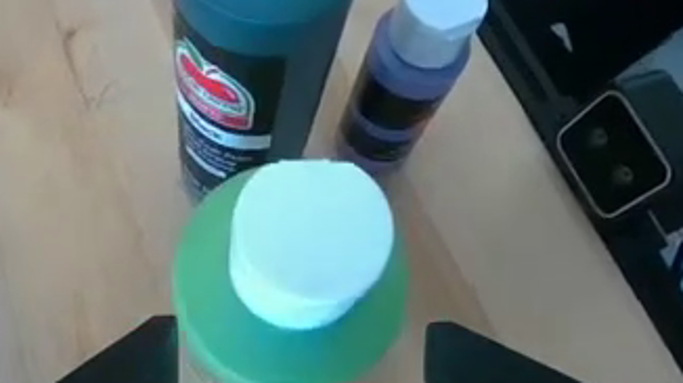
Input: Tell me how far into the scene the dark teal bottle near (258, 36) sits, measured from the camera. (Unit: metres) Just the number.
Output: 0.169
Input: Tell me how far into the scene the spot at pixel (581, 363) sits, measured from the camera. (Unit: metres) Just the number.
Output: 0.291
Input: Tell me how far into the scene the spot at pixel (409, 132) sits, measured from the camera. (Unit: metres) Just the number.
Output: 0.268
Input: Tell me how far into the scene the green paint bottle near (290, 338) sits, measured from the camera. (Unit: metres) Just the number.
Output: 0.128
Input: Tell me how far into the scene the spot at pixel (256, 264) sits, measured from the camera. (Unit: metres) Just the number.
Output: 0.110
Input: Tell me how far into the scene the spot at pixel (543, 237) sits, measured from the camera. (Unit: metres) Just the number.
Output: 0.310
